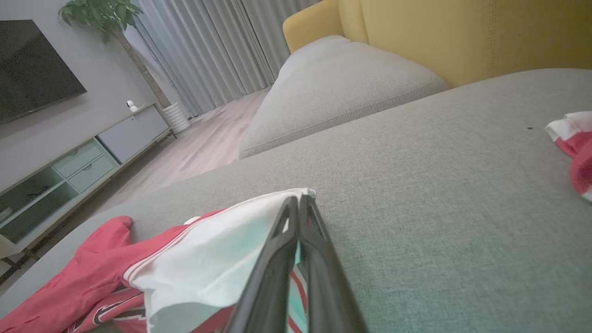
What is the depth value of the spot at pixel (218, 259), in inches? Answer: 5.3
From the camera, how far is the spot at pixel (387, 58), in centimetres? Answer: 71.5
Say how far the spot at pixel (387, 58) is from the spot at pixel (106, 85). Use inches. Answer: 119.3
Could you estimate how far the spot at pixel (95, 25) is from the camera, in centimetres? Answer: 234.3
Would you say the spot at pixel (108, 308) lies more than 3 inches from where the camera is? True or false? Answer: True
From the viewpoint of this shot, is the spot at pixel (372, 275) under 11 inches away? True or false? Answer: True
